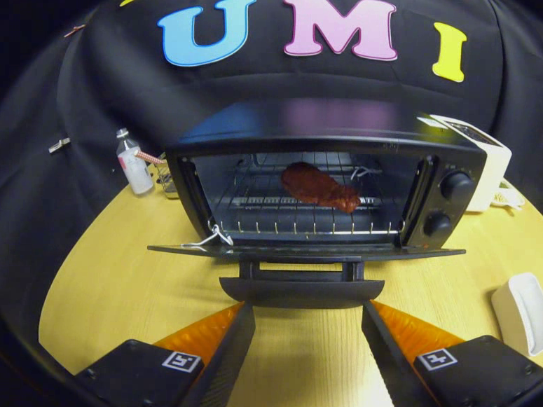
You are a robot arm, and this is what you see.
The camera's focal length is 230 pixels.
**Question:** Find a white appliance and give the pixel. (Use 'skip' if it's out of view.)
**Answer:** (494, 171)

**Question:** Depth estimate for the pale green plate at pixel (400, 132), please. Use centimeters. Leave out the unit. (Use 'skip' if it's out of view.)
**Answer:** skip

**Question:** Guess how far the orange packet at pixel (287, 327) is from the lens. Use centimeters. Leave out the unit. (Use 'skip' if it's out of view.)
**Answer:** skip

